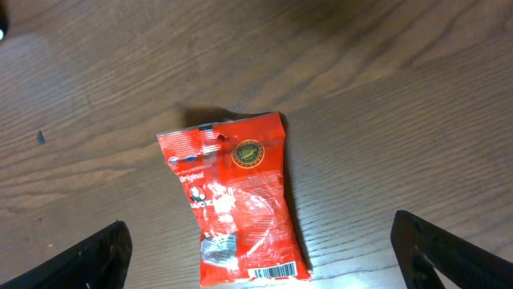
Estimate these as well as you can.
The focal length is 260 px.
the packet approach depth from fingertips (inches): 5.3
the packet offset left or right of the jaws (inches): left: 1.1
